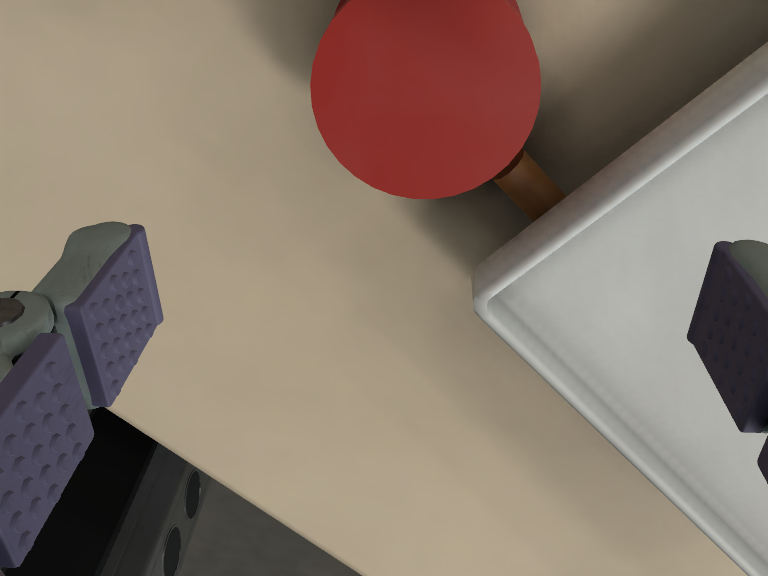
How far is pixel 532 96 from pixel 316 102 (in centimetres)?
6.6

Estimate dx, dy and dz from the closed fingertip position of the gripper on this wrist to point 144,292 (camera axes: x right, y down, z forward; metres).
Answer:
(-0.053, 0.003, -0.004)

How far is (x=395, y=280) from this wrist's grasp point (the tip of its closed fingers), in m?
0.175

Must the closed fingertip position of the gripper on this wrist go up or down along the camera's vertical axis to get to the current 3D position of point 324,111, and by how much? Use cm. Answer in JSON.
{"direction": "up", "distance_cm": 5.3}

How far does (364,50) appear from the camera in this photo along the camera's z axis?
0.687ft

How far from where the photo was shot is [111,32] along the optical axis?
0.261m

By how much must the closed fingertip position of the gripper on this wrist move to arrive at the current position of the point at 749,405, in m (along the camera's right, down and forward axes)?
(0.053, 0.021, -0.023)

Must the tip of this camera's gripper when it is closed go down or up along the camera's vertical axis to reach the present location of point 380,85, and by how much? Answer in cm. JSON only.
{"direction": "up", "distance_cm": 6.0}

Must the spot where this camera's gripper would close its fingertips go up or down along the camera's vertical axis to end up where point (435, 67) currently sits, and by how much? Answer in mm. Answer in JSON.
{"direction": "up", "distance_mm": 64}

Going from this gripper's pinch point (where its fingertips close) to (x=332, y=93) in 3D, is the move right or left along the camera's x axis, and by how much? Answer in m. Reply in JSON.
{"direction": "left", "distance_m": 0.023}

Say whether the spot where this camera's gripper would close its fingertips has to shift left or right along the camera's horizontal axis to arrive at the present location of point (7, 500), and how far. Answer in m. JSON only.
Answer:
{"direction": "left", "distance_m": 0.057}

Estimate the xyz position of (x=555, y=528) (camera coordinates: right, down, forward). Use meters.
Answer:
(0.097, 0.136, 0.403)

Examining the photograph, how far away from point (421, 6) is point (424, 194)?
59mm

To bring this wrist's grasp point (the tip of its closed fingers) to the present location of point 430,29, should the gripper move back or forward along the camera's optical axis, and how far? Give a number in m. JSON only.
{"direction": "forward", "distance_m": 0.065}

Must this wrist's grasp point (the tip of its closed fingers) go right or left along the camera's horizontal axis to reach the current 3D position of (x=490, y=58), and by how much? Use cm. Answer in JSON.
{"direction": "right", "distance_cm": 2.4}

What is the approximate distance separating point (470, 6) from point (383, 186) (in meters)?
0.062

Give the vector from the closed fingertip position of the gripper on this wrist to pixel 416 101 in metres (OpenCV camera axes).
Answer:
(0.002, -0.055, 0.077)

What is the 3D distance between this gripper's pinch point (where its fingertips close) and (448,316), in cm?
18.6

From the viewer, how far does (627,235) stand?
0.265 m

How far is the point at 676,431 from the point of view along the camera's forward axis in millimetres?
310
